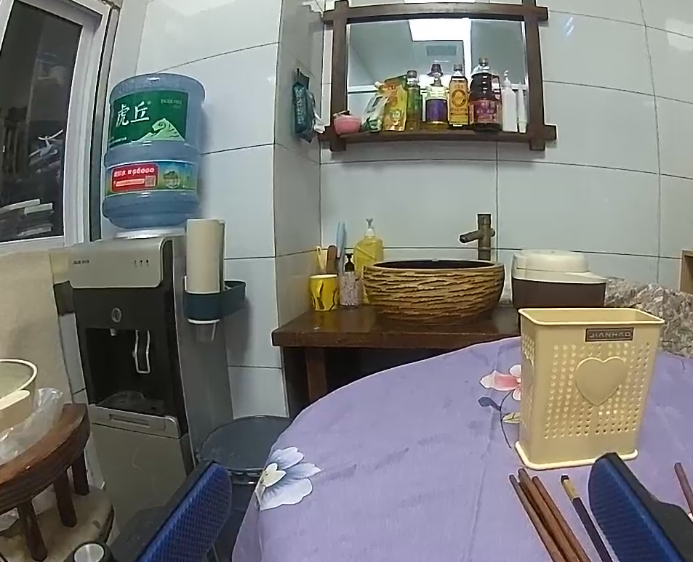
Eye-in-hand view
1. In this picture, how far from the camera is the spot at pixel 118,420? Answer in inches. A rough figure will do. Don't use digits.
thirty-nine inches
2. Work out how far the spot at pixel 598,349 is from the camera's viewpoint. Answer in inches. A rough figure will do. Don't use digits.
fourteen inches
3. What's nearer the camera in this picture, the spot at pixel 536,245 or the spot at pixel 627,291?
the spot at pixel 627,291
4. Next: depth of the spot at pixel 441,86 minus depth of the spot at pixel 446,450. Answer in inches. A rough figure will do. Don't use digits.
thirty-five inches
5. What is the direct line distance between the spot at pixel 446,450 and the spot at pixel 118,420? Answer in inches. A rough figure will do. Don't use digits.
thirty-five inches
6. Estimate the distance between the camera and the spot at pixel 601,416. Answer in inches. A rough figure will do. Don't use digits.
fifteen inches
